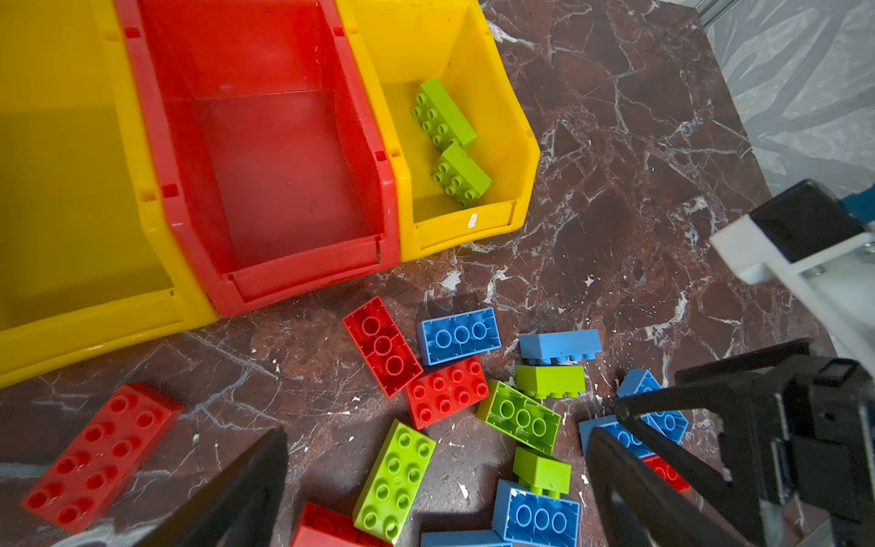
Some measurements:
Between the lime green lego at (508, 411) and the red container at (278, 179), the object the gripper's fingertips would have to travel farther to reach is the red container.
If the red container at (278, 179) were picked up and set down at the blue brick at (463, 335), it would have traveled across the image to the right.
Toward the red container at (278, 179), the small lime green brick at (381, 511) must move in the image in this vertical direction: up.
